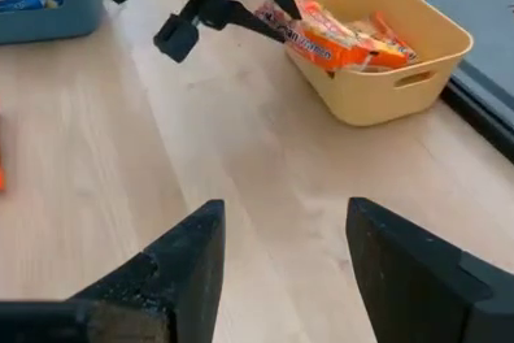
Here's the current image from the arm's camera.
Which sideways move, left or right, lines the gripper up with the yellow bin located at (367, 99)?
right

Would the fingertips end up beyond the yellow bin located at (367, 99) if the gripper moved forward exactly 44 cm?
Yep.

